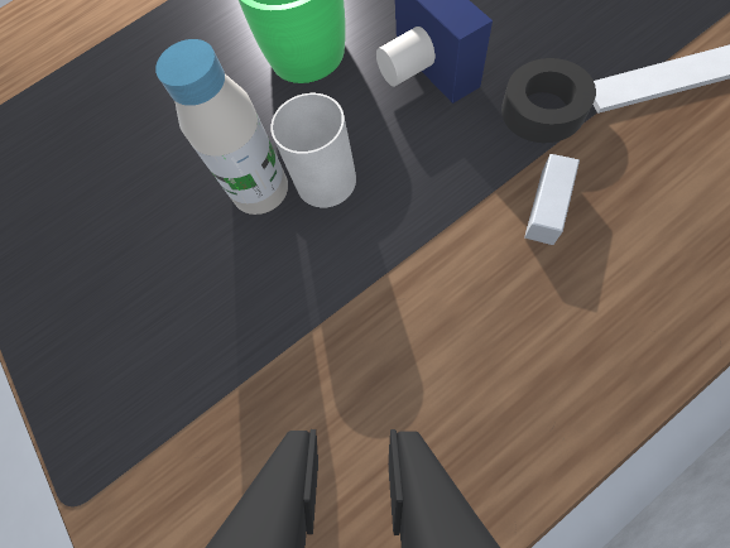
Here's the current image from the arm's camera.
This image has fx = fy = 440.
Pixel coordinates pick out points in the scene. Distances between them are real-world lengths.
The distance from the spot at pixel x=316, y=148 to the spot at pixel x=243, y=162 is 0.07m.
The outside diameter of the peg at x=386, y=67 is 0.03m.
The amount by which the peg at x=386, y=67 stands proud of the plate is 0.03m.
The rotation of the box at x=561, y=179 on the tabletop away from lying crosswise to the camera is 70°.
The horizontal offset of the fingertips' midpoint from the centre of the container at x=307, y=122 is 0.18m.
